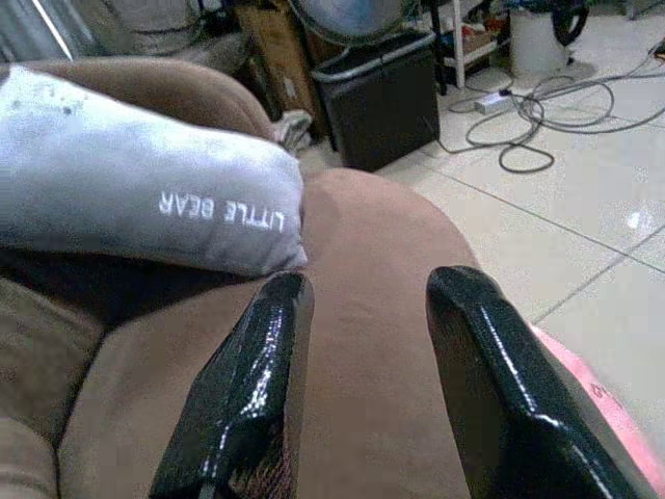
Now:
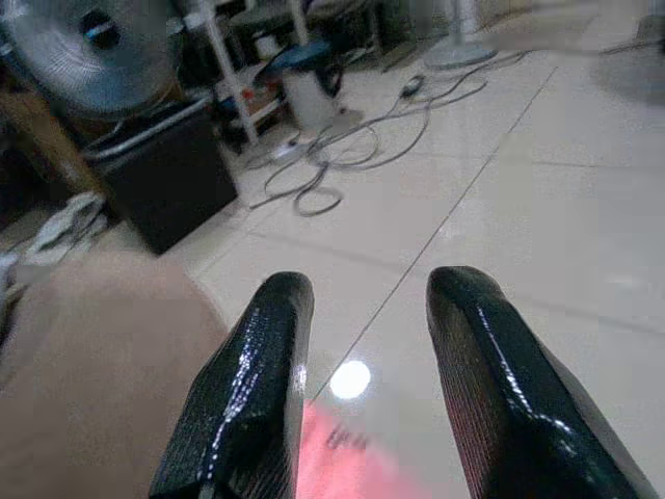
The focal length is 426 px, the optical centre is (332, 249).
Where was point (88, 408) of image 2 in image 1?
[387, 303]
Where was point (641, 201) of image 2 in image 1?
out of view
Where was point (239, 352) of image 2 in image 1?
on the gripper
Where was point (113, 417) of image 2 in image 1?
[408, 317]
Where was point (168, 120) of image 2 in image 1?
[397, 51]
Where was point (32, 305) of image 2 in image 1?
[314, 205]
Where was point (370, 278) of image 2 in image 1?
[577, 252]
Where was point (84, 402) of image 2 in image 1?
[382, 298]
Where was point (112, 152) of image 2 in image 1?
[341, 77]
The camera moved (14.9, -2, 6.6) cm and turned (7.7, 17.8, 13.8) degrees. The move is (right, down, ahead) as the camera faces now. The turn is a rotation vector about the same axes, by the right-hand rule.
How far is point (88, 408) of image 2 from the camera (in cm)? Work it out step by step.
Match in image 1: (387, 303)
Lens distortion: small
Without the rotation = (387, 303) rotated by (-7.7, -17.8, -13.8) degrees = (273, 364)
Disparity in x = 273 − 88 = 185 px
Pixels from centre = 273 − 332 = -59 px
Depth = (focal length × move right − pixels from centre × move ahead) ÷ disparity = (426 × 14.9 − (-59) × 6.6) ÷ 185 = (6347.4 − (-389.4)) ÷ 185 = 6736.8 ÷ 185 = 36.4 cm
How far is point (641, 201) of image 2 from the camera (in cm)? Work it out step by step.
Match in image 1: out of view, so can't triangulate
Estimated depth ≈ 97.5 cm
